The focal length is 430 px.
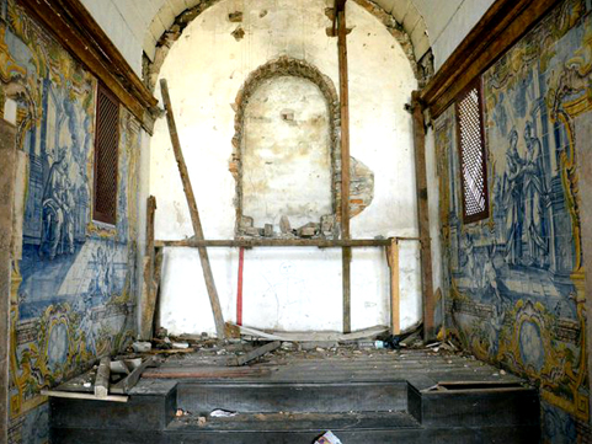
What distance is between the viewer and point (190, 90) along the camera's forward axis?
6482mm

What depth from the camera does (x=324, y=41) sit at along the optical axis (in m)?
6.64

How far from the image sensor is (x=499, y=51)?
172 inches

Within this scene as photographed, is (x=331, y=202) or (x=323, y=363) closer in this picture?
(x=323, y=363)

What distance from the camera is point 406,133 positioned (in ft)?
21.3

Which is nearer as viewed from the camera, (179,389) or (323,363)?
(179,389)

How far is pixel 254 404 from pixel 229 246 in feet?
8.52

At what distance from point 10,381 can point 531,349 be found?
4149 millimetres

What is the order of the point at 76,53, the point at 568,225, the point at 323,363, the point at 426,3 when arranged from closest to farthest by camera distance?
the point at 568,225 → the point at 76,53 → the point at 323,363 → the point at 426,3

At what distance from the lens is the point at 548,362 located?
3615mm

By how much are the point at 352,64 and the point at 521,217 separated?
12.0ft

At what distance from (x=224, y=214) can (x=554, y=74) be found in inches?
169

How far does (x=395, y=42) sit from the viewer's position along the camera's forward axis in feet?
21.8

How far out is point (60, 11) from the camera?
3.71m

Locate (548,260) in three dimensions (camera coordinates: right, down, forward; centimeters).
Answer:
(203, 31, 361)

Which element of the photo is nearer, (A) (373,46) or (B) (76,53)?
(B) (76,53)

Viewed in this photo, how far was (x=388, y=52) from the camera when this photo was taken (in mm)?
6603

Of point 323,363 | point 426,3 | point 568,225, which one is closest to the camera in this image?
point 568,225

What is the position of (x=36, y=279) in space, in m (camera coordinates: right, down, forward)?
(-2.08, 0.46, 3.38)

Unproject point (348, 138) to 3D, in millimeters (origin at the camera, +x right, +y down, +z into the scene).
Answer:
(771, -1231, 6408)

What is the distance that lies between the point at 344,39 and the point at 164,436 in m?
5.66

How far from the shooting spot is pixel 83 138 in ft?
14.0

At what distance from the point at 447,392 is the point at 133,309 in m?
4.02
